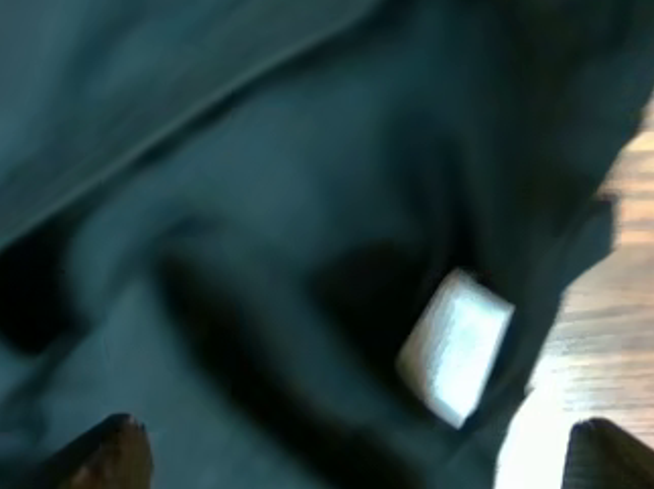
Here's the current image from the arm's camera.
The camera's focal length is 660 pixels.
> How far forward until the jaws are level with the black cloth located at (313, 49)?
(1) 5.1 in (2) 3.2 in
(1)
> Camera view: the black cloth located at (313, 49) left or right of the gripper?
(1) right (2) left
(2)
